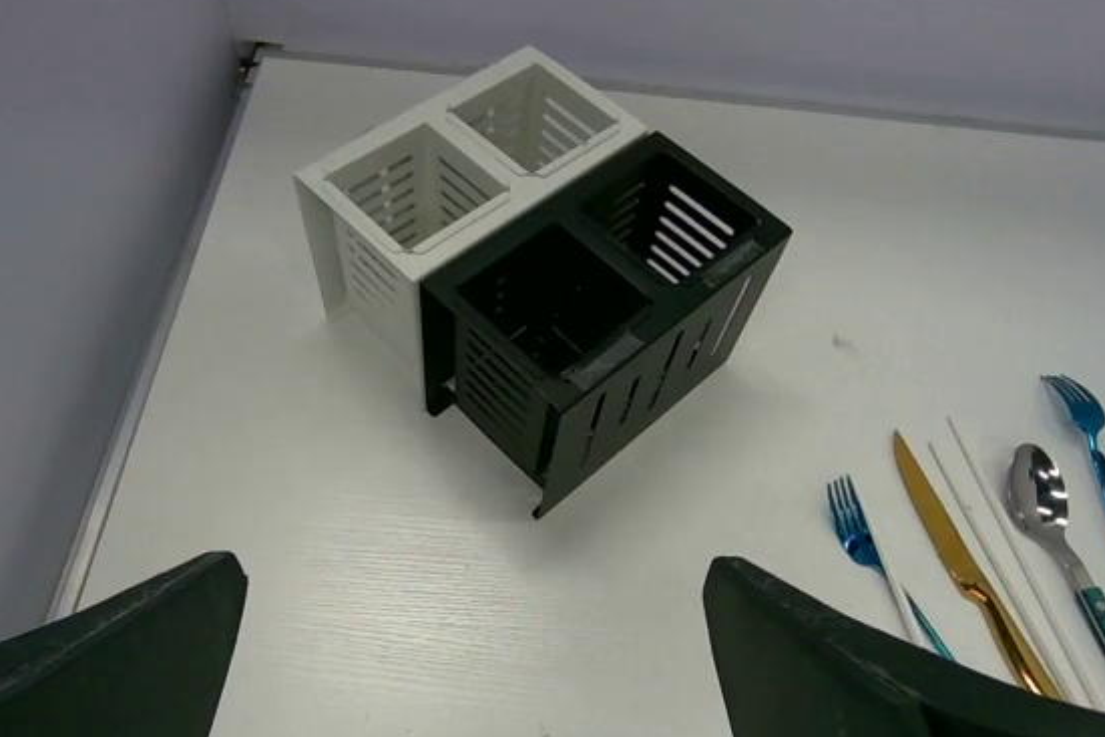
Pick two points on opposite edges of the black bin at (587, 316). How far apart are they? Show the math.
Physical span ≈ 20.4 cm
Edges: (465, 413), (732, 187)
Apparent span = sqrt((732 - 465)^2 + (413 - 187)^2) = 350 px
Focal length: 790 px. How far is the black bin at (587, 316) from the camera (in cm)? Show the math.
Depth = focal length * physical span / apparent span = 790 * 20.4 / 350 = 46.0 cm
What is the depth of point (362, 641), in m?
0.45
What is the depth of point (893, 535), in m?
0.50
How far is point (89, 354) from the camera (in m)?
0.51
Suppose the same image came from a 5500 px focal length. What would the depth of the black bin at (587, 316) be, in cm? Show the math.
Depth = focal length * physical span / apparent span = 5500 * 20.4 / 350 = 320.6 cm
